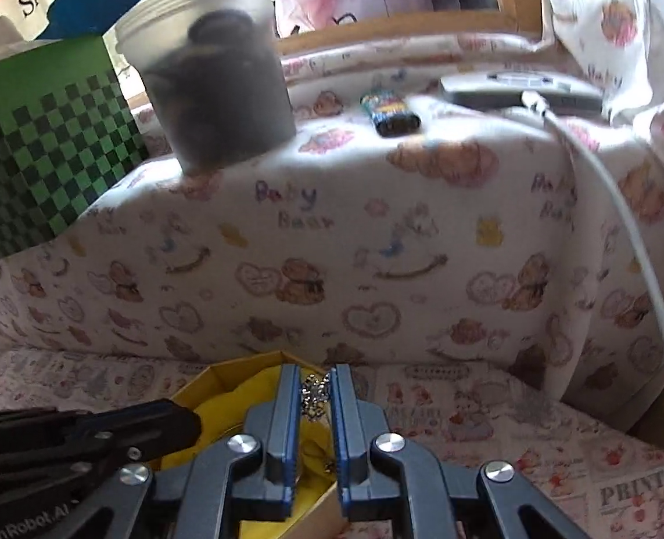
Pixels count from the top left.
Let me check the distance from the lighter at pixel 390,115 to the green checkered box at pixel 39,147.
21.8 cm.
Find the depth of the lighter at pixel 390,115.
16.2 cm.
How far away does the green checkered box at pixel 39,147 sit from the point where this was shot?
16.4 cm.
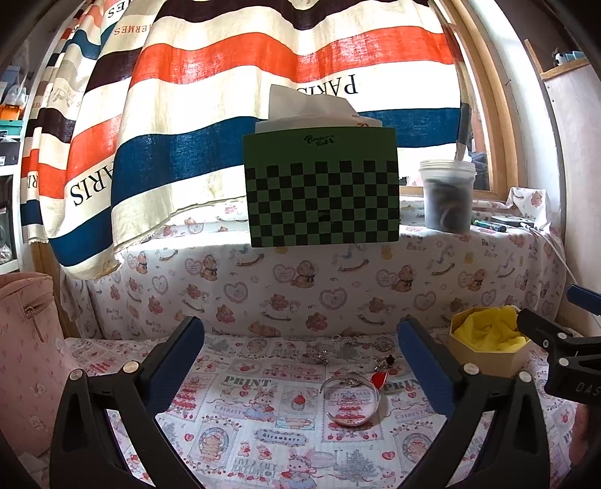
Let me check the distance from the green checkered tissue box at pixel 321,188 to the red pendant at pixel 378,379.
22.0 cm.
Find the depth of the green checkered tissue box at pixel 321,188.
24.3 cm.
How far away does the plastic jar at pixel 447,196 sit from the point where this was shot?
27.2 cm.
